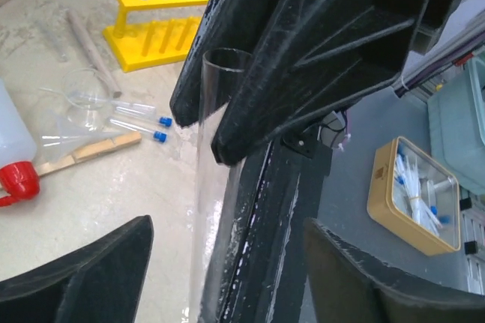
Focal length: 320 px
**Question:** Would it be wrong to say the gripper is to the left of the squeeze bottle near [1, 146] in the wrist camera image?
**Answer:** yes

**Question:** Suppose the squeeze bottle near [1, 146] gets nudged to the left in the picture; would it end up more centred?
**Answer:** no

